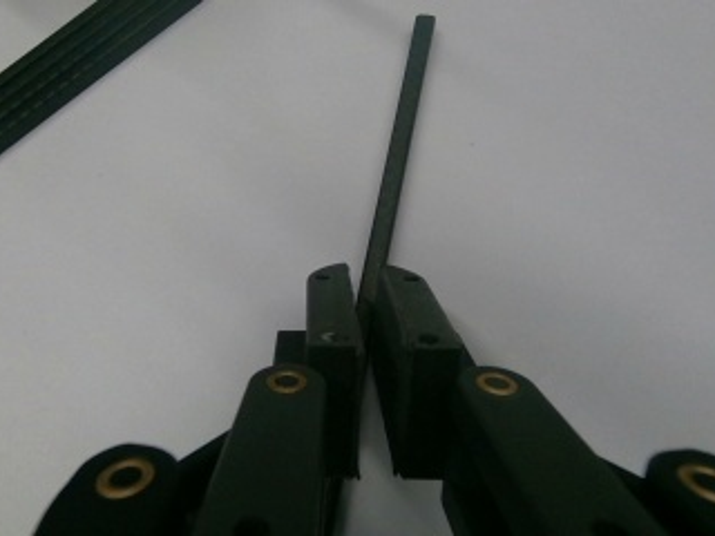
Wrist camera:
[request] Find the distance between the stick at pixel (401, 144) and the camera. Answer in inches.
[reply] approximately 5.5 inches
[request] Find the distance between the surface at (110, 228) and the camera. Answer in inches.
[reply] approximately 5.0 inches
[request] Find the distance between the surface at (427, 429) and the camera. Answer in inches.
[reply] approximately 3.0 inches
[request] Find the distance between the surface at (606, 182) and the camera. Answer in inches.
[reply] approximately 5.3 inches
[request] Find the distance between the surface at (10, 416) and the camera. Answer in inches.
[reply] approximately 4.2 inches
